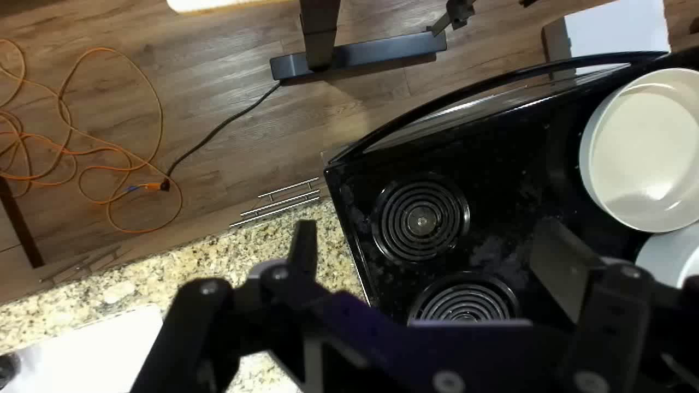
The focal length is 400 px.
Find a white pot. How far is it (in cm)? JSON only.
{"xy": [650, 150], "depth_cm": 74.0}
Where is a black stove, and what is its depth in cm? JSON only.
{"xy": [508, 180], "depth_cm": 71.7}
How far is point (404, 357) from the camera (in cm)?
7.6
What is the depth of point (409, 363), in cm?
7.4
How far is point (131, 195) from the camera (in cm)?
154.8
